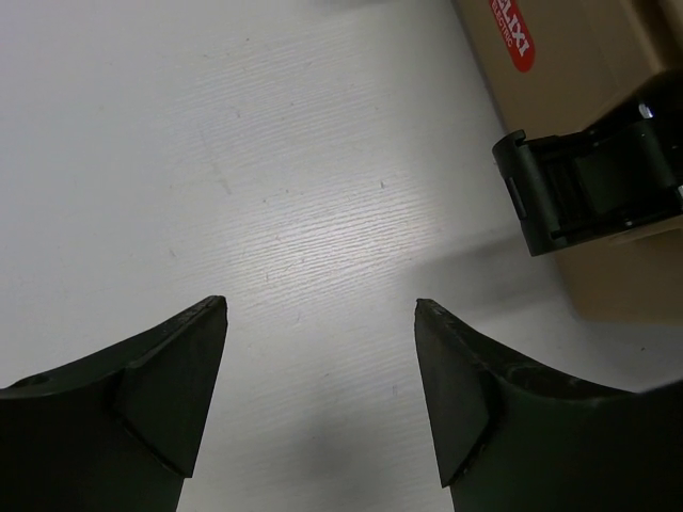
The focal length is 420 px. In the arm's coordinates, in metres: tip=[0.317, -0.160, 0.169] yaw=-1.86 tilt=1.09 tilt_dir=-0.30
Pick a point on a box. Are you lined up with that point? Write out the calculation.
Box: pixel (562, 63)
Going straight down, the gripper lands at: (320, 327)
Gap right in the image ≈ 0.129 m
Gap up in the image ≈ 0.134 m
Image right, in the arm's axes = (cos(yaw), sin(yaw)) = (cos(-1.86), sin(-1.86)) = (-0.285, -0.958)
Image up, in the arm's axes = (-sin(yaw), cos(yaw)) = (0.958, -0.285)
Move = gap right × image right + gap up × image up = 0.129 × (-0.285, -0.958) + 0.134 × (0.958, -0.285) = (0.092, -0.162) m
New position = tip + move = (0.317, -0.160) + (0.092, -0.162) = (0.409, -0.322) m
Length of the move = √(0.092² + (-0.162)²) = 0.186 m
Lined up (within 0.02 m)? 0.186 ≥ 0.02, so no
